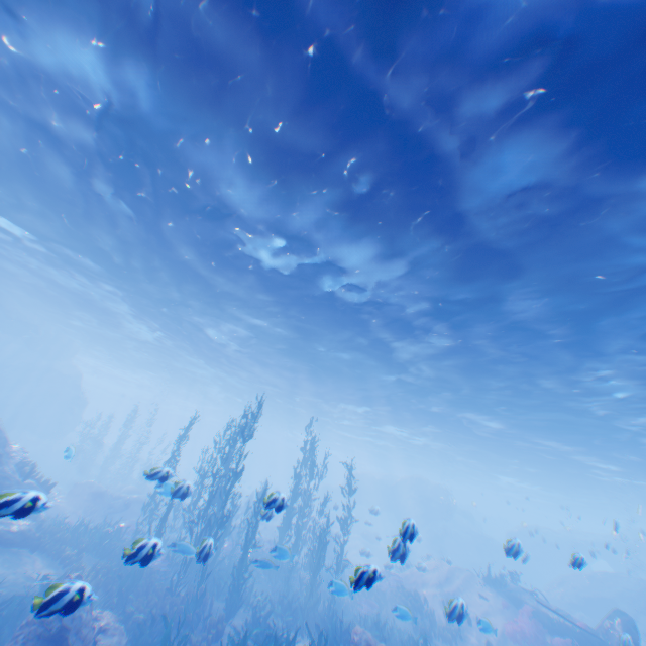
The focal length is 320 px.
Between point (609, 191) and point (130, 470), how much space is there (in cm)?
3898

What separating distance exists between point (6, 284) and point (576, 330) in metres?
35.2

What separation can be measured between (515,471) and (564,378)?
94.3 feet

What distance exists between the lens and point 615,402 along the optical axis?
15.7 metres

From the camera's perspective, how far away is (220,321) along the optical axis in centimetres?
1967

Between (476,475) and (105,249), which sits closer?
(105,249)

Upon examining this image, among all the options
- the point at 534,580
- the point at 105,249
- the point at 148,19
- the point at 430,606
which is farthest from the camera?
the point at 534,580

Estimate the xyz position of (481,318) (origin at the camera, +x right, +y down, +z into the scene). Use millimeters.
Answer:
(6122, -175, 12438)

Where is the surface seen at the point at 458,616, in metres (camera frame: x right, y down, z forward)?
(3.37, 7.28, 8.02)

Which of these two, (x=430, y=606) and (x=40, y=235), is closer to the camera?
(x=40, y=235)

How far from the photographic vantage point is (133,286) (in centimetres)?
1833

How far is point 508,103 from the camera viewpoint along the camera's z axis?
6.13 m

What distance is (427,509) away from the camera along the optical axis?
126 ft

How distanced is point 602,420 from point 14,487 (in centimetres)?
2886

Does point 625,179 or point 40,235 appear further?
point 40,235

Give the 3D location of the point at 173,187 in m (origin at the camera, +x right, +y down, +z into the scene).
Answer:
(-4.85, -4.40, 10.46)

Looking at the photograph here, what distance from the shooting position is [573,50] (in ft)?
17.3

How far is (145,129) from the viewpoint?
8.77 metres

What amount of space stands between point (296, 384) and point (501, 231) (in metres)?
21.9

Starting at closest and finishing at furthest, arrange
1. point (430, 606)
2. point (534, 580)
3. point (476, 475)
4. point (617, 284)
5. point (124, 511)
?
point (617, 284), point (430, 606), point (124, 511), point (534, 580), point (476, 475)

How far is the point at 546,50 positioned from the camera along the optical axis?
535 cm

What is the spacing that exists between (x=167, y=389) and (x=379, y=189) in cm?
5100

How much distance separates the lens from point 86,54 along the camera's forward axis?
7.37 metres
